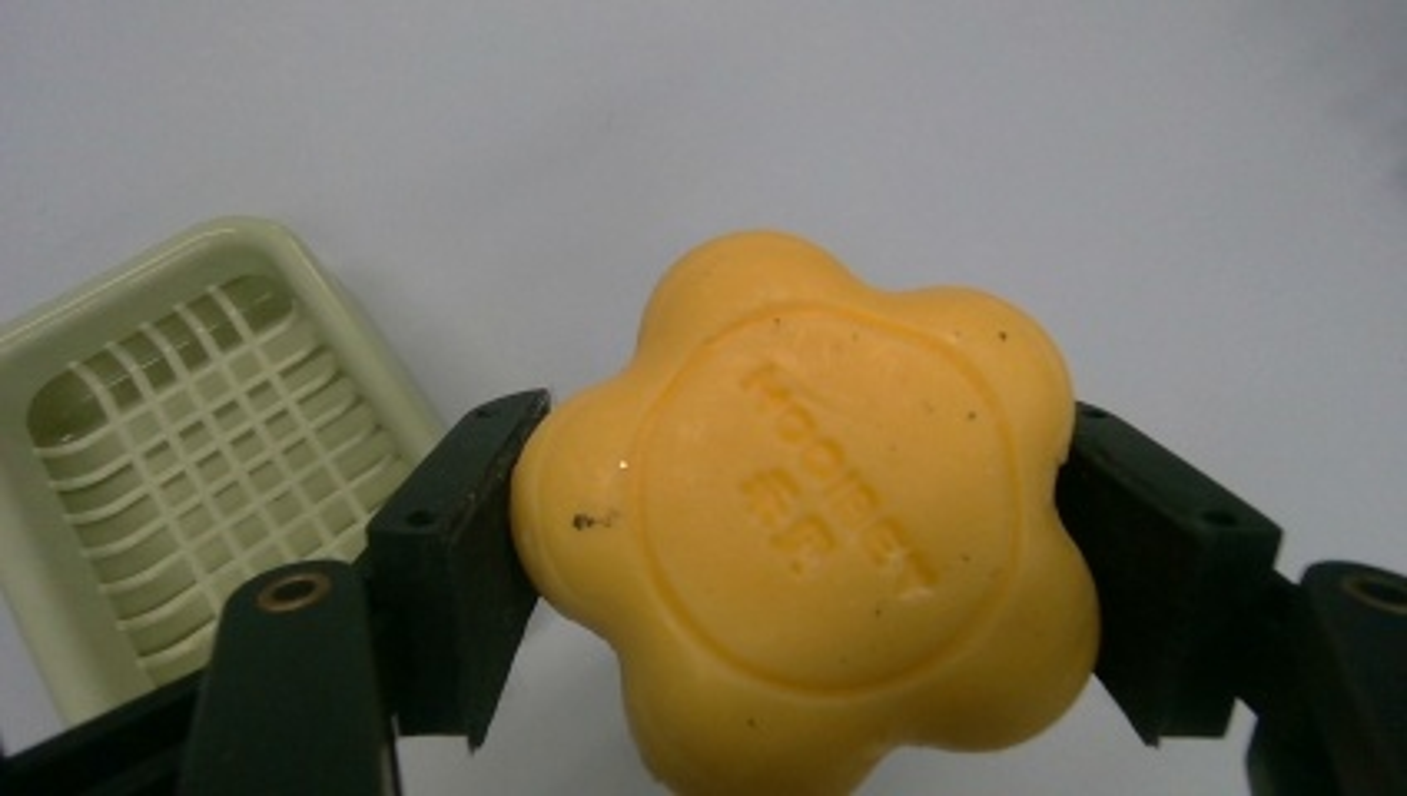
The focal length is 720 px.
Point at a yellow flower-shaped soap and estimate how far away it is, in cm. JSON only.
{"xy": [788, 522], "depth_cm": 6.6}
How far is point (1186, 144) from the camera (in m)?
0.247
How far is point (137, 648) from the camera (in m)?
0.153
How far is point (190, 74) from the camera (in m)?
0.237
